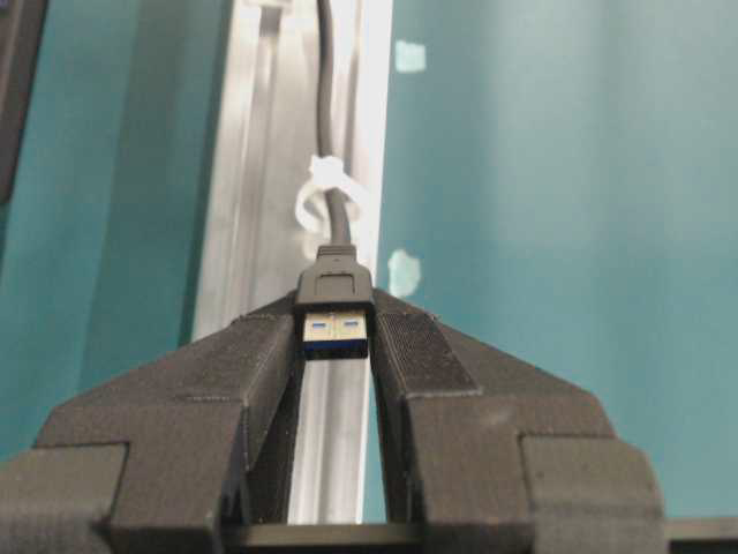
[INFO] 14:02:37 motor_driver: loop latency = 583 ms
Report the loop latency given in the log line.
The loop latency is 583 ms.
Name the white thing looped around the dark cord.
A cable tie
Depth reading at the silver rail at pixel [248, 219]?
around 25.4 centimeters
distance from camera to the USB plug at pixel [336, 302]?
around 14.5 centimeters
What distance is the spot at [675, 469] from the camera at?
around 25.8 centimeters
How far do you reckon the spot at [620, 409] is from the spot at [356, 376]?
around 9.9 centimeters
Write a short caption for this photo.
Gripper holding a cable's connector
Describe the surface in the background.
It is a smooth teal surface with a silver metal strip running along it.
